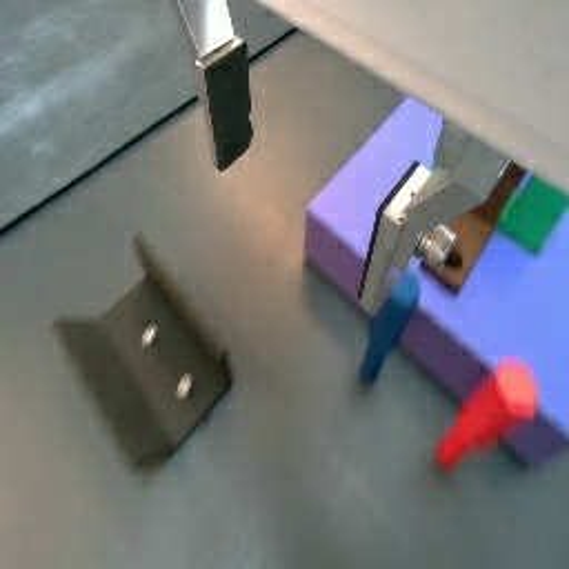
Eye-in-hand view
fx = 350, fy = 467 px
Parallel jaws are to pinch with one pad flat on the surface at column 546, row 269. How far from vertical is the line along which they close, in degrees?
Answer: 0 deg
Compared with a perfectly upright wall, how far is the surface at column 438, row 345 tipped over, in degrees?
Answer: 1 deg
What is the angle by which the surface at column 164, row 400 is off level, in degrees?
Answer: 2 deg
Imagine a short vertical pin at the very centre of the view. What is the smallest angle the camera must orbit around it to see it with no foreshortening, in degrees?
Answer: 55 deg
